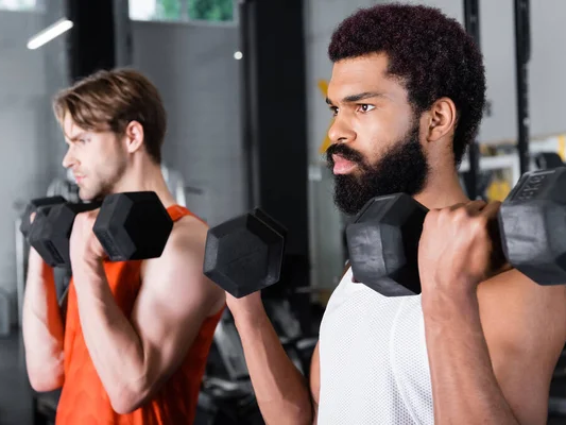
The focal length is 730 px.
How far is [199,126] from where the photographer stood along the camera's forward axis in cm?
458

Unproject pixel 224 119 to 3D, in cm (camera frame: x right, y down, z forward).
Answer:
(-37, -59, 466)

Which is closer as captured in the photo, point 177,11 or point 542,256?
point 542,256

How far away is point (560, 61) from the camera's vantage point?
11.1ft

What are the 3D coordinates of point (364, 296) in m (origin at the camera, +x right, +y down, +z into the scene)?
(0.14, 0.14, 1.21)

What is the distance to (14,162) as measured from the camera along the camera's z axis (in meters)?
3.86

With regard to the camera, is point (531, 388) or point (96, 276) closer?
point (531, 388)

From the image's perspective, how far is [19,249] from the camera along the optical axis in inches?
151

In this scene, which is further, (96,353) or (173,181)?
(173,181)

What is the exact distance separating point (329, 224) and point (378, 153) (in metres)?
3.57

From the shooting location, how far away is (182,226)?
1650mm

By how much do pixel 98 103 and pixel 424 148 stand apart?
0.91 meters

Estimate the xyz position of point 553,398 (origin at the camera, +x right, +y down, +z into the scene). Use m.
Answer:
(1.42, 0.98, 3.84)

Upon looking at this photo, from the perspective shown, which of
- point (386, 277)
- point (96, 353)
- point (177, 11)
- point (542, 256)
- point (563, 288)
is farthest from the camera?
point (177, 11)

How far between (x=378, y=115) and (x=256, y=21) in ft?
11.8

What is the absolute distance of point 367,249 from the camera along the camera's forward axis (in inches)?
34.0

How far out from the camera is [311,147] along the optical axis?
4743mm

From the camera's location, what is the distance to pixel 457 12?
3.65 metres

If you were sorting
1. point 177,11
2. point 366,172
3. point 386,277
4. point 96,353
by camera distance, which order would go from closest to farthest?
1. point 386,277
2. point 366,172
3. point 96,353
4. point 177,11

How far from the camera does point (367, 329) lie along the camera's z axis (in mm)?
1143

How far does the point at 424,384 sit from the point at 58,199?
4.60ft

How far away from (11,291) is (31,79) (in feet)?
3.80

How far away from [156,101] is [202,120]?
2740 millimetres
